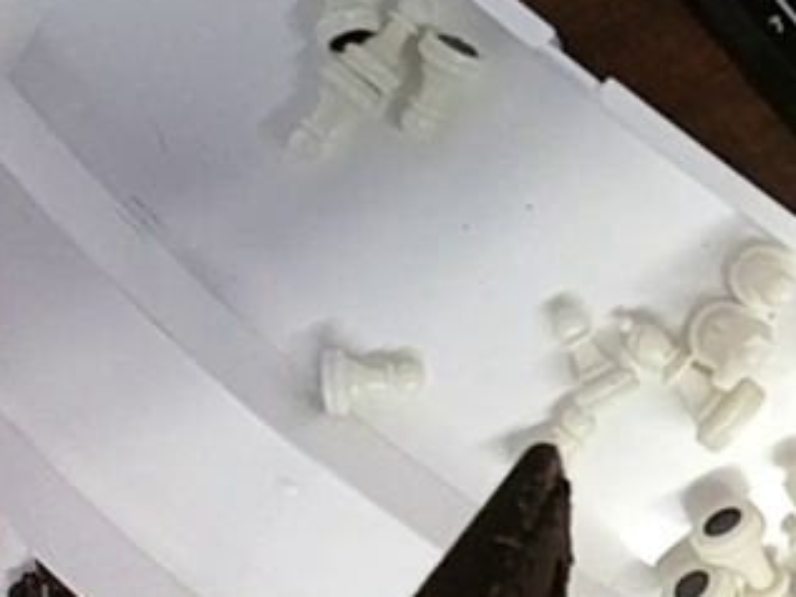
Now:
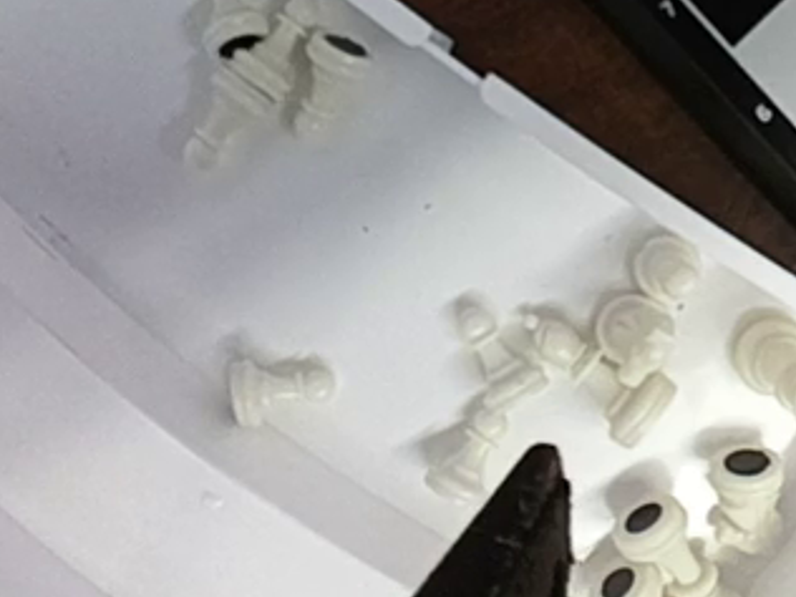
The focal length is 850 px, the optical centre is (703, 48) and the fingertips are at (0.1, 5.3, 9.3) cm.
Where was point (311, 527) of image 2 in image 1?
[396, 517]
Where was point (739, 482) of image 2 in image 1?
out of view
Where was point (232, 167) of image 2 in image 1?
[335, 159]
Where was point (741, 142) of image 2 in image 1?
out of view
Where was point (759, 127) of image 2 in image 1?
out of view
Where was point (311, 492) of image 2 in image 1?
[395, 482]
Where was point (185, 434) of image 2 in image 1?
[273, 420]
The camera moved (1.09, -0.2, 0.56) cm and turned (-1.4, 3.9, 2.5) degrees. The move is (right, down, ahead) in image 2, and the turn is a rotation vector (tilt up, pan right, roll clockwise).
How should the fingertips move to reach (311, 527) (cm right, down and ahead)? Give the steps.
Match in image 1: (396, 517)
Lens distortion: too large to triangulate
Depth by eye ≈ 14.7 cm
Right of the camera ≈ -8.3 cm
Down from the camera ≈ 10.1 cm
Offset = (right, down, depth) − fingertips = (-8.3, 10.1, 14.7) − (0.1, 5.3, 9.3) = (-8.4, 4.8, 5.4) cm
Is that point where the fingertips would close? no
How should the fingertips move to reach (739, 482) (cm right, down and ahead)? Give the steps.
Match in image 1: out of view, so can't triangulate
Depth by eye ≈ 17.9 cm
Right of the camera ≈ 0.8 cm
Down from the camera ≈ 10.0 cm
Offset = (right, down, depth) − fingertips = (0.8, 10.0, 17.9) − (0.1, 5.3, 9.3) = (0.7, 4.7, 8.6) cm
Is that point where the fingertips would close? no
